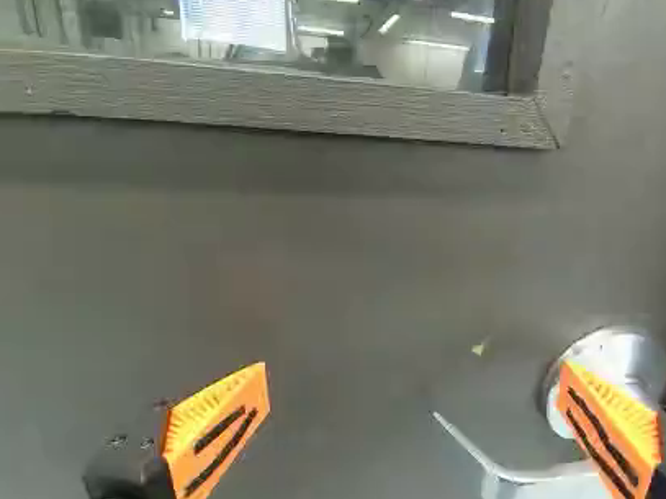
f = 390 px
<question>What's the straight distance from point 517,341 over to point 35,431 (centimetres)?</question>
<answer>Roughly 26.2 centimetres.</answer>
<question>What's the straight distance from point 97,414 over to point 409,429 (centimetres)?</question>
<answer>Roughly 16.8 centimetres.</answer>
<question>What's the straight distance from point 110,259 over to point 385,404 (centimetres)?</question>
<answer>Roughly 15.6 centimetres.</answer>
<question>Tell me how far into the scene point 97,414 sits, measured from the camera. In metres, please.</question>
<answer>Close to 0.216 metres.</answer>
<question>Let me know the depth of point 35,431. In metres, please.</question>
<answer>0.218 metres.</answer>
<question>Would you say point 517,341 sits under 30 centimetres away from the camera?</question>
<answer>yes</answer>
